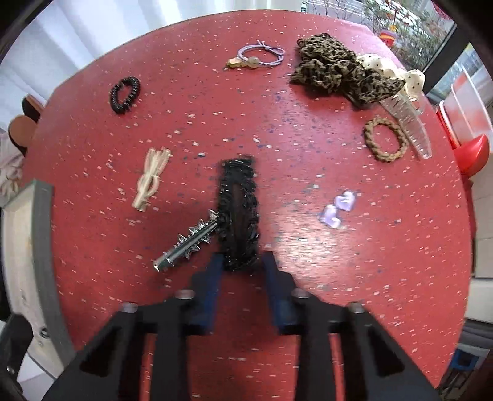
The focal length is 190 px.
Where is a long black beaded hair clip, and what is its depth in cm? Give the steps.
Pixel: (239, 210)
Edge pixels: (236, 271), (238, 157)
Size in the image = sqrt((238 - 236)^2 + (271 - 157)^2) = 114 px
Physical size ≈ 7.0 cm
Distance from the camera = focal length * physical size / size in the image = 190 * 7.0 / 114 = 11.7 cm
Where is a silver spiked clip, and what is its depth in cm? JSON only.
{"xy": [188, 244], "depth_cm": 10.6}
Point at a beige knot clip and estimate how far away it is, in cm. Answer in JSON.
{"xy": [151, 179], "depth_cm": 12.3}
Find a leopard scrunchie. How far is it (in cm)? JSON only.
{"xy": [336, 71], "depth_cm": 10.8}
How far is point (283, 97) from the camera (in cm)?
12.7
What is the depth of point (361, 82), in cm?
10.8
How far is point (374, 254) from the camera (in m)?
0.104
